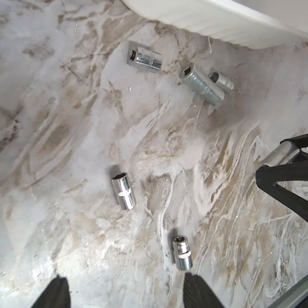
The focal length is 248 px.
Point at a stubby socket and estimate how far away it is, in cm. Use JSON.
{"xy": [145, 59], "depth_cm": 19.5}
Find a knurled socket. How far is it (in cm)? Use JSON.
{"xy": [182, 255], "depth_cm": 21.9}
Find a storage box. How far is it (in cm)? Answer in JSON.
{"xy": [199, 11], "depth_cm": 17.2}
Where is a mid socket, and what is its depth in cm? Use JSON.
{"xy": [123, 192], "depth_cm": 18.8}
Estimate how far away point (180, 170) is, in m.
0.232
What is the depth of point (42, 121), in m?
0.166
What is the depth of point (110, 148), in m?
0.193
